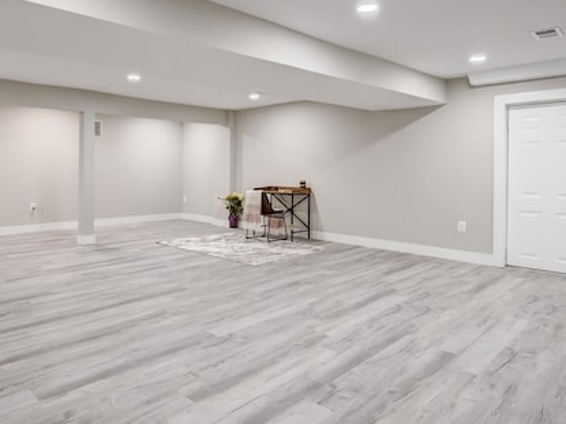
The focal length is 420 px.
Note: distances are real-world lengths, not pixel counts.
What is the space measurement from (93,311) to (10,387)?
121cm

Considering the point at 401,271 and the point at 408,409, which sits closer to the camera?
the point at 408,409

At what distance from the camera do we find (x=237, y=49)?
124 inches

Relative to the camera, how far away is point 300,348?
2978mm

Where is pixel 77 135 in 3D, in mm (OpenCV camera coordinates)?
(-3959, -1460, 7564)

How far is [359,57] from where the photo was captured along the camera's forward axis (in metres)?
4.41

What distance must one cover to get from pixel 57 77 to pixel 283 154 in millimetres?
4073

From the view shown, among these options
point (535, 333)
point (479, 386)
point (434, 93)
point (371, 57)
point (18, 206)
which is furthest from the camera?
point (18, 206)

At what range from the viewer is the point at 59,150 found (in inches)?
289

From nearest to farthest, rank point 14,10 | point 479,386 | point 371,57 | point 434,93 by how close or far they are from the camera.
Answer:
point 14,10 < point 479,386 < point 371,57 < point 434,93

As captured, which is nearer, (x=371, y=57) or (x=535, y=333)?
(x=535, y=333)

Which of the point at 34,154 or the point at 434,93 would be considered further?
the point at 34,154

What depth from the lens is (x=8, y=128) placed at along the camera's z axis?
21.8 ft

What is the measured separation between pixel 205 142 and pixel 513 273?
243 inches

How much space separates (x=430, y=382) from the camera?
8.70ft

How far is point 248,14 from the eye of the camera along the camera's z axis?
10.5 ft

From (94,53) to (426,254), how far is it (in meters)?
5.01

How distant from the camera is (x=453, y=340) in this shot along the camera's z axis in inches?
129

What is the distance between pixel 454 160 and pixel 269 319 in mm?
3760

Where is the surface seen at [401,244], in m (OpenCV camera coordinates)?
(1.68, 0.44, 6.47)

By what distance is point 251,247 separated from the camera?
6.42m

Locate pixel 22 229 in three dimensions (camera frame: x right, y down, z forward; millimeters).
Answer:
(-4575, 320, 6948)

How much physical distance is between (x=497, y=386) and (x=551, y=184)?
11.6 ft
